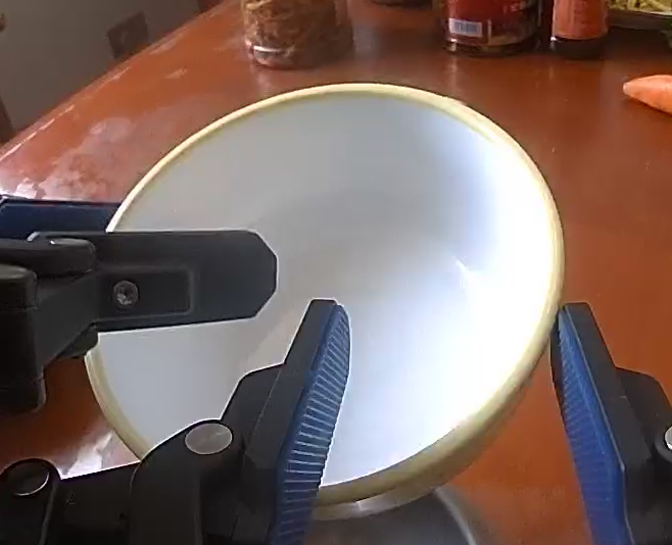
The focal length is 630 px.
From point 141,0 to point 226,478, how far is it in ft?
4.894

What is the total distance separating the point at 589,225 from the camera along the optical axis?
345mm

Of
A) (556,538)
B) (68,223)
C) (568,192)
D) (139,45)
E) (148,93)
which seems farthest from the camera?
(139,45)

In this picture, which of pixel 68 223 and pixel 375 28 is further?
pixel 375 28

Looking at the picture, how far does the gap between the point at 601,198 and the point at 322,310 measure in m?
0.294

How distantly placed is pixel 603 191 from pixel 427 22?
0.943 feet

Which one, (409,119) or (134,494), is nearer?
(134,494)

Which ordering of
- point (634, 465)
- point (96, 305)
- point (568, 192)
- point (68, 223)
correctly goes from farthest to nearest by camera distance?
point (568, 192)
point (68, 223)
point (96, 305)
point (634, 465)

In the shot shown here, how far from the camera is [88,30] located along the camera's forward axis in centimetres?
125.5

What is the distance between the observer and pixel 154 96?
528 mm

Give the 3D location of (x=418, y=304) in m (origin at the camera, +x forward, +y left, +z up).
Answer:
(0.165, -0.021, -0.009)

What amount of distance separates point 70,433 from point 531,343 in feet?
0.848

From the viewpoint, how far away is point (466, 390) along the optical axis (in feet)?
0.481

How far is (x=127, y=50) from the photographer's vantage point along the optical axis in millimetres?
1370

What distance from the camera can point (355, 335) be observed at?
0.168 m

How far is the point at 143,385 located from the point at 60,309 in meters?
0.055

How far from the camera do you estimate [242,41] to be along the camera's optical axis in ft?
1.925

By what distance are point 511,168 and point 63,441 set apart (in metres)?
0.259

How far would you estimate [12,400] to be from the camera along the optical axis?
75 millimetres

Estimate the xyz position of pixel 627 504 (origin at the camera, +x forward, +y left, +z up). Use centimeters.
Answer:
(7.1, -3.5, -3.1)

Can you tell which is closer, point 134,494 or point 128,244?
point 134,494

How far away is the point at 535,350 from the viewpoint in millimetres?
112

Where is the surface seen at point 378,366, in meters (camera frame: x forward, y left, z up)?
(0.162, -0.010, -0.025)
